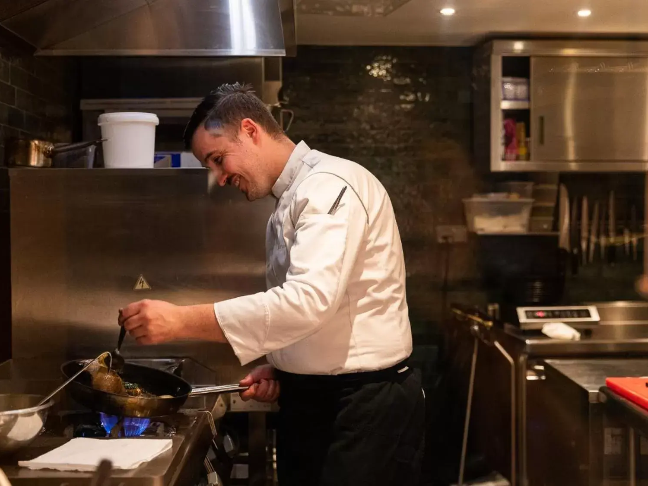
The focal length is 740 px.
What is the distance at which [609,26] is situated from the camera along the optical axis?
3642mm

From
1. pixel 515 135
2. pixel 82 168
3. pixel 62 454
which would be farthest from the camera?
pixel 515 135

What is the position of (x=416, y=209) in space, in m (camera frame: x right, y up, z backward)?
(0.51, 0.18, -4.08)

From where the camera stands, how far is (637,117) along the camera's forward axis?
377 cm

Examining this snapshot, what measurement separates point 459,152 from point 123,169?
6.80ft

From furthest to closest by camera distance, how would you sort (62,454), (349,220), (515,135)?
(515,135), (349,220), (62,454)

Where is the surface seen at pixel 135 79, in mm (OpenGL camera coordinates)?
(-863, 749, -3402)

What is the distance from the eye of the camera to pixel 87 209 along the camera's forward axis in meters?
2.61

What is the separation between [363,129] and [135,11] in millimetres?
1695

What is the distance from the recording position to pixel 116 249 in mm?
2626

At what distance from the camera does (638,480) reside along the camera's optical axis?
2.39 m

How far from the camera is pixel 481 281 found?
13.4 ft

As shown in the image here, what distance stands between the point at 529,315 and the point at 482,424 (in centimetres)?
68

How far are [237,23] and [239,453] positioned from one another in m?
1.69

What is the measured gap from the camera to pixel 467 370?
386cm

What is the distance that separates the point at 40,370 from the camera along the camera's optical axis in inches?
97.9

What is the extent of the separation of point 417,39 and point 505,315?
151cm

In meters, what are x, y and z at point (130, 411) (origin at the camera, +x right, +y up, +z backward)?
(-0.45, -0.39, -1.72)

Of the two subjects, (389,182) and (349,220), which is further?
(389,182)

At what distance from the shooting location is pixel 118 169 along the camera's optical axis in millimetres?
2595

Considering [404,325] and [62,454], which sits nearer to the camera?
[62,454]

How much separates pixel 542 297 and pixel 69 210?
7.53 ft

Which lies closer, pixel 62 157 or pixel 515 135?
pixel 62 157
